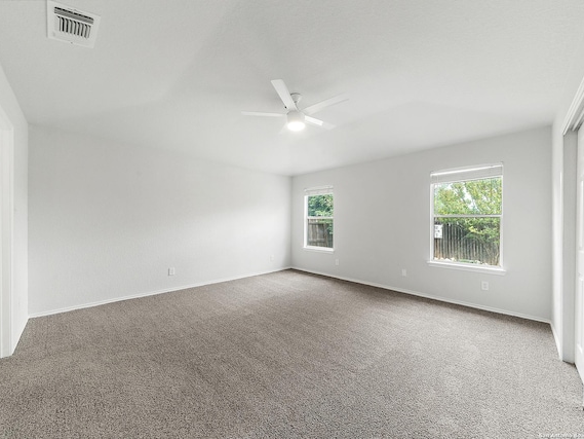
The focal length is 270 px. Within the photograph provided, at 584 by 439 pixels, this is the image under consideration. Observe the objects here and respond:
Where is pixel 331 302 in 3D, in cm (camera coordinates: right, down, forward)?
(59, 124, 399)

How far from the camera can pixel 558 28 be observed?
5.31ft

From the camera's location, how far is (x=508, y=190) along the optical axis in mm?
3419

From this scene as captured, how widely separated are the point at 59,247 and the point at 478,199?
5796mm

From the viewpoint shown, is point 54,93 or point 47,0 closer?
point 47,0

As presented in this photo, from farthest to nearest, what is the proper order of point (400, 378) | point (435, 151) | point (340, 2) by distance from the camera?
point (435, 151) → point (400, 378) → point (340, 2)

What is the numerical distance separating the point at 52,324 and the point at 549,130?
6.35 metres

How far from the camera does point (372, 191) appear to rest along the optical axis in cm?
497

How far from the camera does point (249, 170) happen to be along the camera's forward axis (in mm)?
5819

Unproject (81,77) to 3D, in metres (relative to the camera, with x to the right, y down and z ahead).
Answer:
(-1.82, -1.23, 2.37)

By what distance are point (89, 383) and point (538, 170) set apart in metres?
5.04

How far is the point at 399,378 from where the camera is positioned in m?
2.08

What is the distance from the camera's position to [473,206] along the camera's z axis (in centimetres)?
380

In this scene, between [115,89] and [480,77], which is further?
[115,89]

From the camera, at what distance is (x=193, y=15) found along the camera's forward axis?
169cm

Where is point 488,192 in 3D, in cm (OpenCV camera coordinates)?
(273, -37, 366)

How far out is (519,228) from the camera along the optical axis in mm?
3351

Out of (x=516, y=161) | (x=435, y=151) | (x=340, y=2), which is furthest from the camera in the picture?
(x=435, y=151)

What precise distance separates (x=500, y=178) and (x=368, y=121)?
200 cm

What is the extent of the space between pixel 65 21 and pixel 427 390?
3.48 meters

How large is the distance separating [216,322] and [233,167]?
3238 millimetres

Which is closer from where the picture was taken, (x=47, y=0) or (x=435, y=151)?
(x=47, y=0)

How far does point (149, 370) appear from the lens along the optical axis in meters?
2.25
